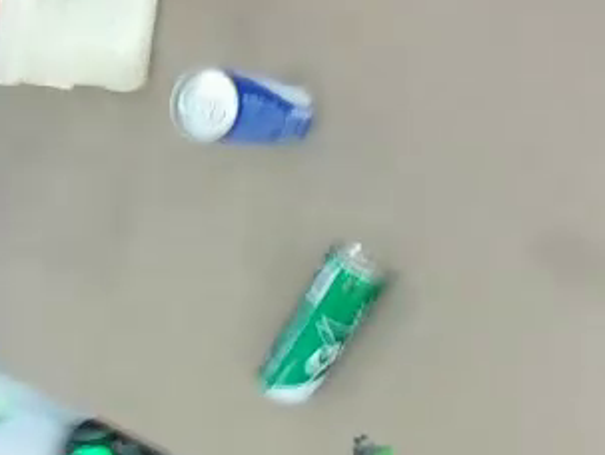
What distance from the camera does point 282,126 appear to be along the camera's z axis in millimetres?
553

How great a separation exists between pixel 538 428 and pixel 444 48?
301mm

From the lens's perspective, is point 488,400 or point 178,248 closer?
point 488,400

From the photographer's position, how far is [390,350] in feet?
1.929

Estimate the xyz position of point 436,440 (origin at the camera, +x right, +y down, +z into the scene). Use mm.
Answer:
(115, 173, 575)

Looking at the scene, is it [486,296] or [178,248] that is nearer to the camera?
[486,296]

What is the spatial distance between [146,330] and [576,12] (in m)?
0.484

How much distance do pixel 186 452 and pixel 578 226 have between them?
42.7 centimetres

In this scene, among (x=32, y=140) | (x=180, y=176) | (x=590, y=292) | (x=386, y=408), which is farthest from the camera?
(x=32, y=140)

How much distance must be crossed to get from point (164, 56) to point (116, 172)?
124 mm

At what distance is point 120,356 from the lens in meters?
0.711

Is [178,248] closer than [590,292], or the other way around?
[590,292]

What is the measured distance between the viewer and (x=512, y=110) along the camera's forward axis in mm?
527

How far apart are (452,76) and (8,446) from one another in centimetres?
71.4

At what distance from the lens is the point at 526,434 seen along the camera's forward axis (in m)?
0.542

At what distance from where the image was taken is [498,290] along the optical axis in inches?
21.44

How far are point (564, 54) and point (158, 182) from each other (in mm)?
378

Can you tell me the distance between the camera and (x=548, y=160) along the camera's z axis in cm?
51.9

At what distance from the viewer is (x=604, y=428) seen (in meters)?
0.515

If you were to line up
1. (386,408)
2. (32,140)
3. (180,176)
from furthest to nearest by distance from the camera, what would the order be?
(32,140)
(180,176)
(386,408)

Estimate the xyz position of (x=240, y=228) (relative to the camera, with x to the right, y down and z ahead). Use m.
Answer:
(-0.054, 0.001, 0.636)

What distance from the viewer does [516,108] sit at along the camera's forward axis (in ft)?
1.722

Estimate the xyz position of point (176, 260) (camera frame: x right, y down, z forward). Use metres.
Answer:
(-0.118, 0.031, 0.668)
